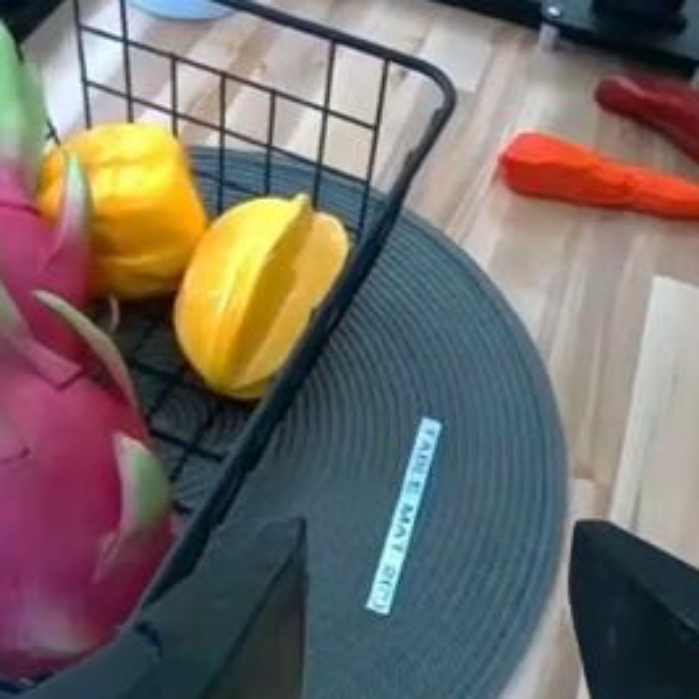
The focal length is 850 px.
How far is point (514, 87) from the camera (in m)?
0.54
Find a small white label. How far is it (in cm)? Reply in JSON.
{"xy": [428, 441], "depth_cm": 38.5}
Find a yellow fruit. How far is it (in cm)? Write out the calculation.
Position in the image: (270, 257)
Endpoints: (199, 373), (307, 197)
Span in pixels = sqrt((307 - 199)^2 + (373 - 197)^2) = 206 px
Actual span ≈ 9.2 cm
Distance = focal length * actual span / span in pixels = 850 * 9.2 / 206 = 38.0 cm
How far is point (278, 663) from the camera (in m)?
0.09
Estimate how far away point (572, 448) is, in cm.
39.2
